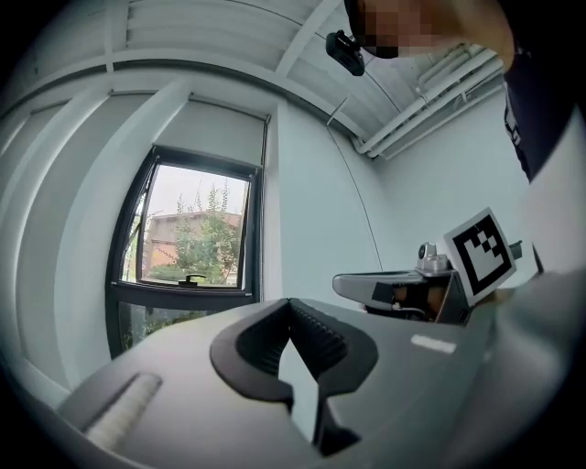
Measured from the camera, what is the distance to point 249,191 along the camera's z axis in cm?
85.2

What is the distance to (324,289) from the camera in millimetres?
560

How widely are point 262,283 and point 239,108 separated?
141.2 cm

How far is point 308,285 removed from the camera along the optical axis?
525 mm

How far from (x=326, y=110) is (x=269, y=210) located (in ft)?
4.226

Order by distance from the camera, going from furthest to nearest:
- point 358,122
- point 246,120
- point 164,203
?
point 358,122
point 246,120
point 164,203

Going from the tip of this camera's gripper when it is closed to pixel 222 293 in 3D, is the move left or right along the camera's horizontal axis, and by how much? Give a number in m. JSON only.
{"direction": "left", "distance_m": 0.326}

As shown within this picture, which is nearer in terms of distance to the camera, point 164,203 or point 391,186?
point 164,203

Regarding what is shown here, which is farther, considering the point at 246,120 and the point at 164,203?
the point at 246,120

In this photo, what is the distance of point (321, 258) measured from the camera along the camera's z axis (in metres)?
0.605

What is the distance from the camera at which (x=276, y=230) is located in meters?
0.628

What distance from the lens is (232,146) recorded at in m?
0.812

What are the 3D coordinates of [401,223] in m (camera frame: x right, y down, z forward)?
(1.258, -0.102, 1.303)

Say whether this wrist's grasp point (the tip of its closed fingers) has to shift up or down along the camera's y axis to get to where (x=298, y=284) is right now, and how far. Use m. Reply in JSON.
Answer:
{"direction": "down", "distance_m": 0.146}

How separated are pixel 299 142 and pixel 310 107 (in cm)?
87.5

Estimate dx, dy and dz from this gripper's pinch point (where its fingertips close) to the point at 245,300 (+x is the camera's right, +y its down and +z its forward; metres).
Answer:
(-0.229, 0.295, 0.530)

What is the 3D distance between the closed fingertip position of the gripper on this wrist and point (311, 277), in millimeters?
463

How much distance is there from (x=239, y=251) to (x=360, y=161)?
5.172 feet

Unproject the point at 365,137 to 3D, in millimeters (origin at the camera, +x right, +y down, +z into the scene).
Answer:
(949, -1176, 1394)

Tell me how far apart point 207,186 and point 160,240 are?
1.474 ft

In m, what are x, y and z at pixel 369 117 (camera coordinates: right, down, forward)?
(0.996, -1.429, 1.283)

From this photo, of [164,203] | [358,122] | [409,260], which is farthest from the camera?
[358,122]

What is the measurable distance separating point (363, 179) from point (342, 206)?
2.098ft

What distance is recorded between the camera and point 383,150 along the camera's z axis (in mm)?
1412

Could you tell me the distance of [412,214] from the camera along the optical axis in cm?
120.1

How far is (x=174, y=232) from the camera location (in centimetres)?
69.1

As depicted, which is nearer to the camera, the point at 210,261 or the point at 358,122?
the point at 210,261
